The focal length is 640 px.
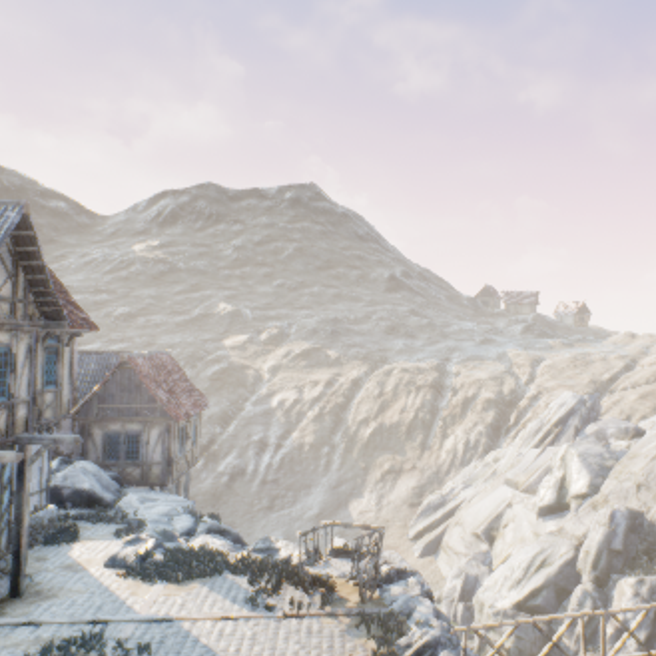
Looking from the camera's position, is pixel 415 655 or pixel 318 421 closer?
pixel 415 655

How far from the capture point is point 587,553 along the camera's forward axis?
104 ft

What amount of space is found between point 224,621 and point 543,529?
88.5 feet

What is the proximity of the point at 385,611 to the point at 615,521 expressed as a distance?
67.3ft

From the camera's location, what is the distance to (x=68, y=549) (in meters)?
21.7

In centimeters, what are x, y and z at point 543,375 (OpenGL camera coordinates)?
(2408, -536, -6810)

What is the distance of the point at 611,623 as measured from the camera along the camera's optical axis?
28.4 m

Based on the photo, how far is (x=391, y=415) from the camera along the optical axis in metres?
63.4

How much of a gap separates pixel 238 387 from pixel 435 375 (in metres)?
21.6

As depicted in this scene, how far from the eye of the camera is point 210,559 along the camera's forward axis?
1956 cm

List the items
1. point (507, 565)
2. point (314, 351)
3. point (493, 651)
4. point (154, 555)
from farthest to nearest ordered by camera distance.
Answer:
1. point (314, 351)
2. point (507, 565)
3. point (154, 555)
4. point (493, 651)

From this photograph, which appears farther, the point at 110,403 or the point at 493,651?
the point at 110,403

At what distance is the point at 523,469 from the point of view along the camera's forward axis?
146 ft

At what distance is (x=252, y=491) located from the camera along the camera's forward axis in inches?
2146

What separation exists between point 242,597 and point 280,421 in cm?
4676

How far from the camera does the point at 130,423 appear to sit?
30928mm

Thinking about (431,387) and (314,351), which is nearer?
(431,387)

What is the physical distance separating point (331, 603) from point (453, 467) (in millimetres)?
39761

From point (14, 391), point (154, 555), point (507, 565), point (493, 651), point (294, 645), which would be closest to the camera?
point (493, 651)

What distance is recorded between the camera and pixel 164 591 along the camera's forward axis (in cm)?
1789

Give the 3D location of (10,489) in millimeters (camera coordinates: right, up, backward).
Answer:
(-8155, -4248, -18103)

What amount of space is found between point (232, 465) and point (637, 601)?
36.4 metres

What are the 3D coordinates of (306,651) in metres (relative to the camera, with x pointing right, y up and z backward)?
(-0.37, -7.01, -14.16)
